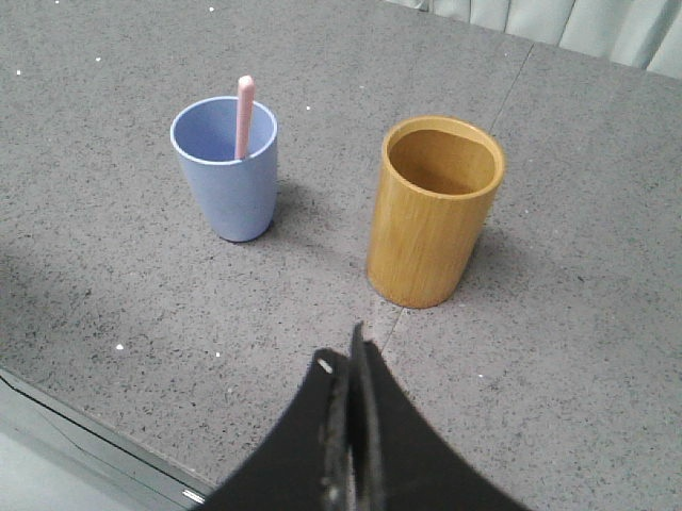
How wide should I open the fingers to get around the blue cup at column 232, row 191, in centimetres?
Somewhere near 7.0 cm.

how long is the blue cup at column 232, row 191
(in centimetres)
around 11.7 cm

Judging from the image, how far is the pale pink chopstick at column 247, row 87 from the blue cup at column 232, row 191, in centimetres?
Estimated: 13.0 cm.

What is the distance between the camera and the pale pink chopstick at column 247, row 87, in centimetres?
It's 27.4 cm away.

